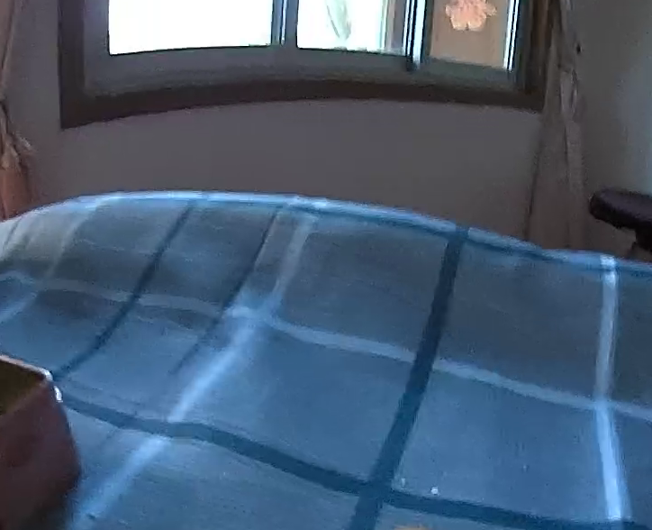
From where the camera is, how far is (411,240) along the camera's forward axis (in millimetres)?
360

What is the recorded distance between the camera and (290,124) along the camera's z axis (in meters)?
1.475

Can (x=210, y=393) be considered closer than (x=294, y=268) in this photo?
Yes

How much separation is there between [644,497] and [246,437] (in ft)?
0.596

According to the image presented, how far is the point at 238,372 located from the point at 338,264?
4.21 inches

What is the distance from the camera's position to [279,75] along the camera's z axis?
1.433 metres

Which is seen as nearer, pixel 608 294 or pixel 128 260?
pixel 608 294

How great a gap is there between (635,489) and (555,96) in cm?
228.8

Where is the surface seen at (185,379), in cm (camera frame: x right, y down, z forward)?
(-7.6, 5.8, 28.5)

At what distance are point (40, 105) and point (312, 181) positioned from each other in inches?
31.11

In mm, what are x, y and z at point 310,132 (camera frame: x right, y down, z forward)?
(-50, -375, 1526)

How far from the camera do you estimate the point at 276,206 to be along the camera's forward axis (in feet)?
1.337

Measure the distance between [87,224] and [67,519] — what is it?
0.297 metres

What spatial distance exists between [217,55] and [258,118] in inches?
8.13

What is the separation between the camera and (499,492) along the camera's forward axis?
20.5cm

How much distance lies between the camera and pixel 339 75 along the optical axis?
1.570m

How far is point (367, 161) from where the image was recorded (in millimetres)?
1695

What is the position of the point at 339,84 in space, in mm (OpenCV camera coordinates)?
(27, -527, 1537)

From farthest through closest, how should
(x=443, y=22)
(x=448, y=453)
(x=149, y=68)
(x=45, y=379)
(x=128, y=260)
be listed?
(x=443, y=22), (x=149, y=68), (x=128, y=260), (x=448, y=453), (x=45, y=379)

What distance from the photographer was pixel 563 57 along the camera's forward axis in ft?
6.873

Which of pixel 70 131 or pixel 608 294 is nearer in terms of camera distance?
pixel 608 294

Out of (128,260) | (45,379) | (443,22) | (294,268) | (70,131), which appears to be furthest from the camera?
(443,22)

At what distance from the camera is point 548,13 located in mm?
2038
